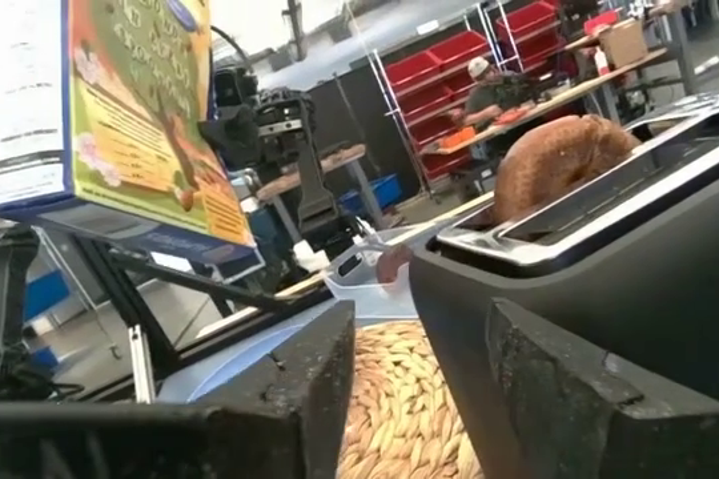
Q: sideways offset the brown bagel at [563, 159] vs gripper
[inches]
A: The lateral move that lines the hand up with the brown bagel at [563, 159] is 3.2 in right.
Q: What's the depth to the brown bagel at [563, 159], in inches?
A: Judging by eye, the brown bagel at [563, 159] is 8.5 in from the camera.
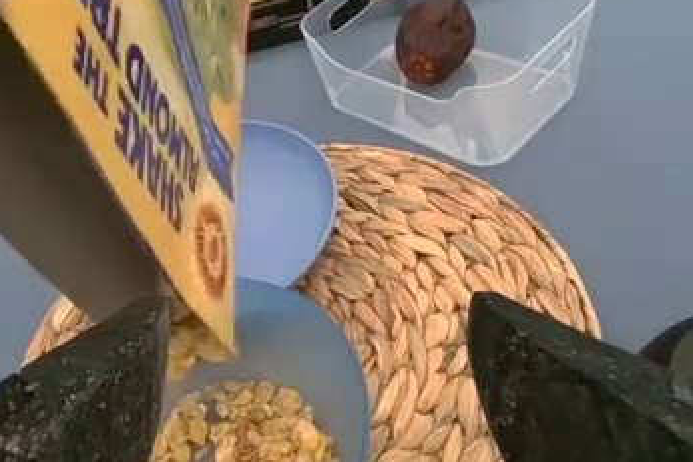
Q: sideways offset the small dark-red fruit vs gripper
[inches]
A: The lateral move that lines the hand up with the small dark-red fruit is 5.2 in right.
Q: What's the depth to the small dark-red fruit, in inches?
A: Judging by eye, the small dark-red fruit is 20.1 in from the camera.
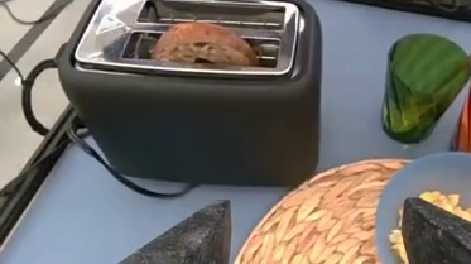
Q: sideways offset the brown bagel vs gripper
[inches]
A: The lateral move that lines the hand up with the brown bagel is 3.3 in left.
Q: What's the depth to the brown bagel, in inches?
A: Judging by eye, the brown bagel is 13.2 in from the camera.
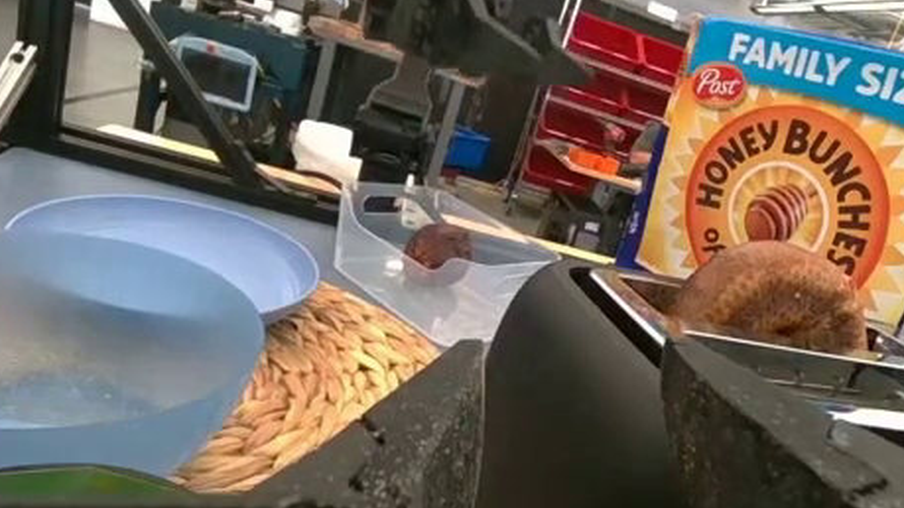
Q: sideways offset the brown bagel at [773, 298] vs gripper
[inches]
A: The lateral move that lines the hand up with the brown bagel at [773, 298] is 3.3 in right.
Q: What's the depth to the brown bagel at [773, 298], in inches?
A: Judging by eye, the brown bagel at [773, 298] is 9.0 in from the camera.
